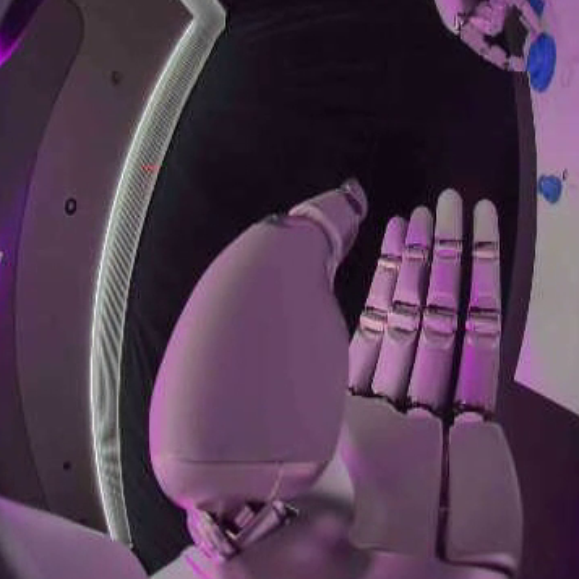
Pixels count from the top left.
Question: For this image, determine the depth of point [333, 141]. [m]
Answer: I'd estimate 0.541 m.

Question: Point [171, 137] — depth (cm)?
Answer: Depth: 119.4 cm.

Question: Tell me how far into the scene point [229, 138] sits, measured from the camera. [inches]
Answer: Approximately 31.7 in.

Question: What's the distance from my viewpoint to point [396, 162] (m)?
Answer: Its depth is about 0.499 m.

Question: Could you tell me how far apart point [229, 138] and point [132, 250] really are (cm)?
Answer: 94.6 cm

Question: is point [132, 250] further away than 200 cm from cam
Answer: No

